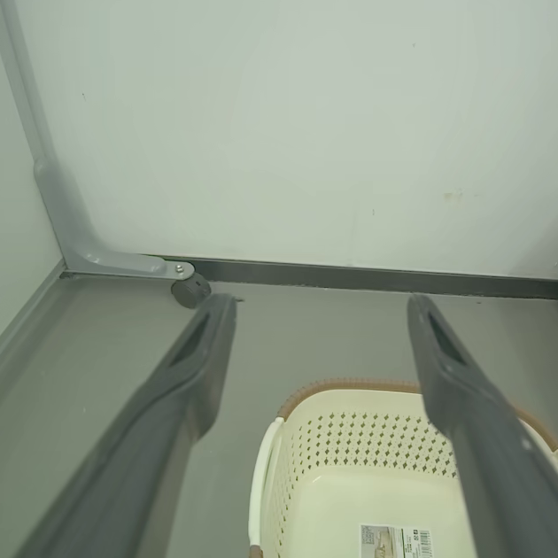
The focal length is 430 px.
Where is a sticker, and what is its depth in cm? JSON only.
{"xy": [397, 548], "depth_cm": 48.2}
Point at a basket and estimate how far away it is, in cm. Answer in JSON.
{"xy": [357, 504], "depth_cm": 51.5}
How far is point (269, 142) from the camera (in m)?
0.638
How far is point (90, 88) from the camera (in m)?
0.584
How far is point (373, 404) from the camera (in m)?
0.489
